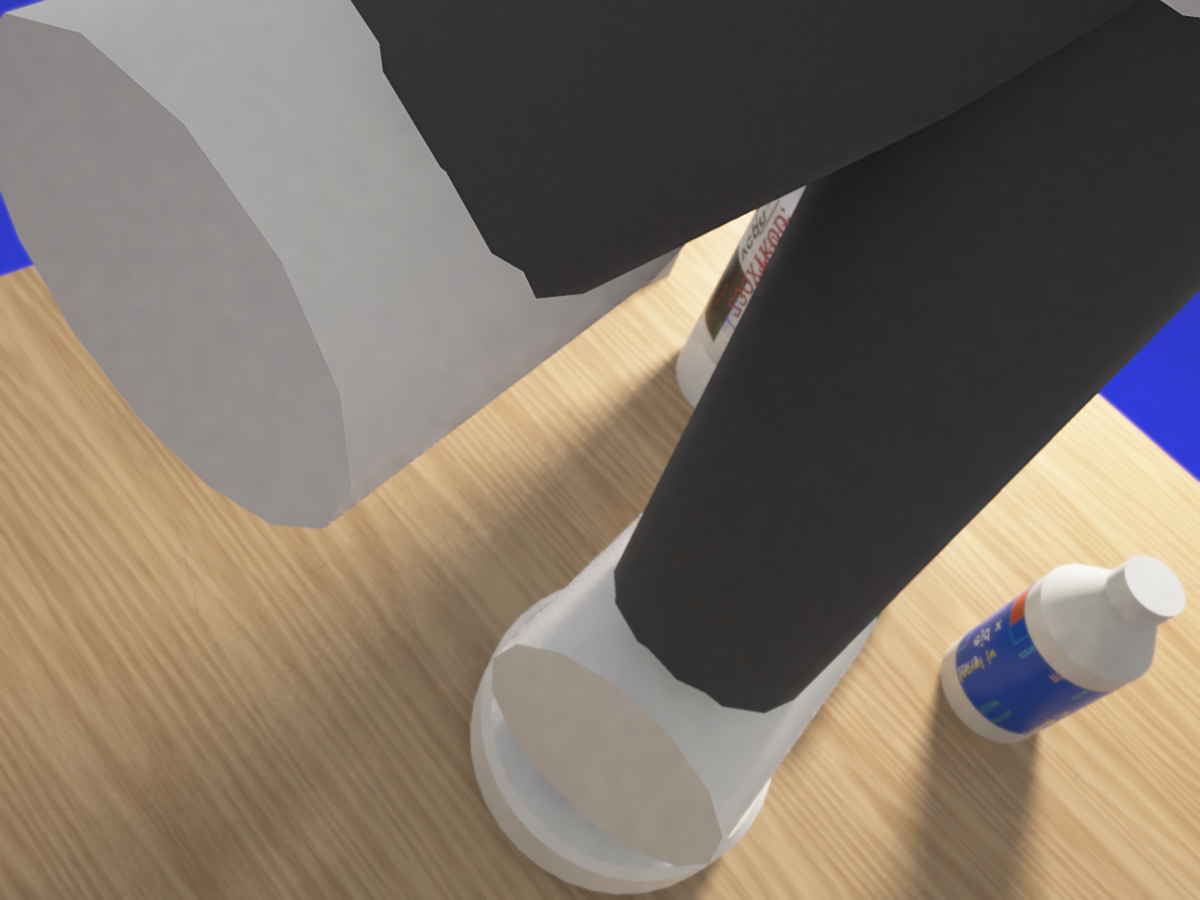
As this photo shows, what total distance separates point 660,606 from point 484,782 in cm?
16.8

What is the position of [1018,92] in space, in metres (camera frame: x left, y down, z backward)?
(-0.068, -0.058, -0.165)

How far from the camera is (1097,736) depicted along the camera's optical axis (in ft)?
1.82

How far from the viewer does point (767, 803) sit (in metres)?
0.48

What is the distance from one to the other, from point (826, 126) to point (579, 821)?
1.089 ft

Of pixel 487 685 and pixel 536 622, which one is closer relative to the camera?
pixel 536 622

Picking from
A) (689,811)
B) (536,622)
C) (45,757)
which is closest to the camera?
(689,811)

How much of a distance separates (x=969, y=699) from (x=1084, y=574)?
9.4 cm

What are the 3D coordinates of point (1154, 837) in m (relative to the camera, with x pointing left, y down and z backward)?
(-0.290, 0.202, -0.530)

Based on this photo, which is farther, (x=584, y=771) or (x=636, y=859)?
(x=636, y=859)

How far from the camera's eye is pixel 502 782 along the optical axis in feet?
1.38

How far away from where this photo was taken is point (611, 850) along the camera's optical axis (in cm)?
41.6

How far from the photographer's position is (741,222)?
2.350ft

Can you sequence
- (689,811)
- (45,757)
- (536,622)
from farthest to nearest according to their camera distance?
(45,757) > (536,622) > (689,811)

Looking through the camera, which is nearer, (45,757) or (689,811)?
(689,811)

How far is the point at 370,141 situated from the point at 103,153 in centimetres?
4.6

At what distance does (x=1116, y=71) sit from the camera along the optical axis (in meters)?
0.15

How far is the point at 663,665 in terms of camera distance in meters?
0.33

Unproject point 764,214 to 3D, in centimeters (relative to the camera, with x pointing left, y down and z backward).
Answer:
(-8.3, -11.9, -51.1)

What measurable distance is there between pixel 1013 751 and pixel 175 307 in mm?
495

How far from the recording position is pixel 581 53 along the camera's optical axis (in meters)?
0.15

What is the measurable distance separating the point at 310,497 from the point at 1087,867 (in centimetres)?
47.9

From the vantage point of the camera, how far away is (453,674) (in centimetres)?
47.6
